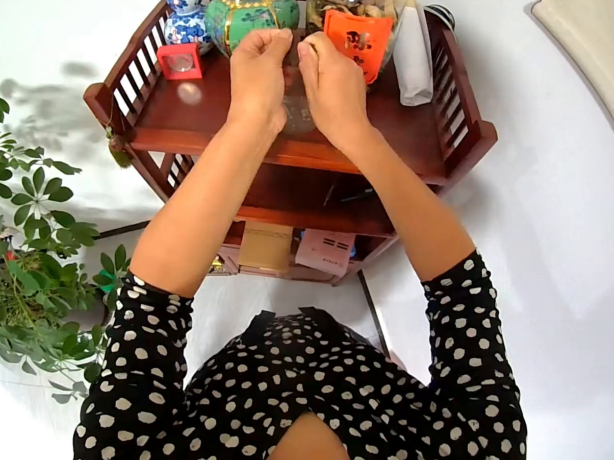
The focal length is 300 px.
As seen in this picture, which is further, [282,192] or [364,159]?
[282,192]

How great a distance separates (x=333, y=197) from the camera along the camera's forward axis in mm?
706

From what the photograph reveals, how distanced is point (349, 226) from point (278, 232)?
297 mm

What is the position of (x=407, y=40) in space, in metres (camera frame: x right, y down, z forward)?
(0.170, -0.296, 0.395)

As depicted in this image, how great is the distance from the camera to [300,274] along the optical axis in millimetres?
1269

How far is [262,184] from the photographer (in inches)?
26.04

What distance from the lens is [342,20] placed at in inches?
12.87

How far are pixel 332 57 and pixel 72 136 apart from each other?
101.3cm

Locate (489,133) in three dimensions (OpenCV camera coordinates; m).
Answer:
(0.229, -0.109, 0.311)

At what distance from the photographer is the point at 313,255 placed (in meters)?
0.820

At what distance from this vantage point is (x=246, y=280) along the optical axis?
1504mm

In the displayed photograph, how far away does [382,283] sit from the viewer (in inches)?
54.00

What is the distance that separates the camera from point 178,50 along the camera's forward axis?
0.400 metres

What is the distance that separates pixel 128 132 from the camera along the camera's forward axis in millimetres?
391

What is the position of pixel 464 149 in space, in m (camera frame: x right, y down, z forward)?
(0.216, -0.101, 0.358)

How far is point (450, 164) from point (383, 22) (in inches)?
8.84

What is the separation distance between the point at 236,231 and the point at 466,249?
2.331ft

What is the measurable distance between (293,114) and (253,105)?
0.133 metres

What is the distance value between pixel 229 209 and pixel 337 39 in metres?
0.272
